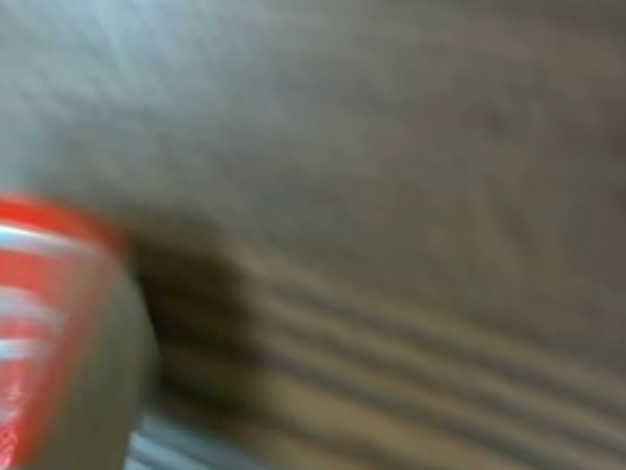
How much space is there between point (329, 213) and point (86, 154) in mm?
35

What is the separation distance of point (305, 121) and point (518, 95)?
2.5 cm

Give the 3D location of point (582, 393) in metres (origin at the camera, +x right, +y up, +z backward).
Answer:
(0.032, -0.019, -0.102)

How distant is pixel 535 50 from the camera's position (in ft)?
0.312

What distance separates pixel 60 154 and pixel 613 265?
0.235 feet

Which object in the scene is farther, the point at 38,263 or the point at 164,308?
the point at 164,308

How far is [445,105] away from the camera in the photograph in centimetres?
9.7

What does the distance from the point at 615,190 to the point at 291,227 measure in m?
0.037

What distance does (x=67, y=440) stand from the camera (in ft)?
0.276

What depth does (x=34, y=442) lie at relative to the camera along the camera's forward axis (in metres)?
0.079

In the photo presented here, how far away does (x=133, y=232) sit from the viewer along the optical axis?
0.106 meters

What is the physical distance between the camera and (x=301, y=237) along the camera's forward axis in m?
0.103

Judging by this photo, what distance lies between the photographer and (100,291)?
0.292 feet

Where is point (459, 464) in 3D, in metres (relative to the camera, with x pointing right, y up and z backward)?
(0.018, -0.030, -0.106)

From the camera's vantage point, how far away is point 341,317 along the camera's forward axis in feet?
0.342

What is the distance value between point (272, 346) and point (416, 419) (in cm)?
2.1

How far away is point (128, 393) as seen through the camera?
0.321ft

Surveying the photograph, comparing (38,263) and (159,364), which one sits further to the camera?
(159,364)

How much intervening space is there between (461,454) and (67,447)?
0.169 ft

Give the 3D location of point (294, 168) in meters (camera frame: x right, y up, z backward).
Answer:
(-0.003, 0.009, -0.101)
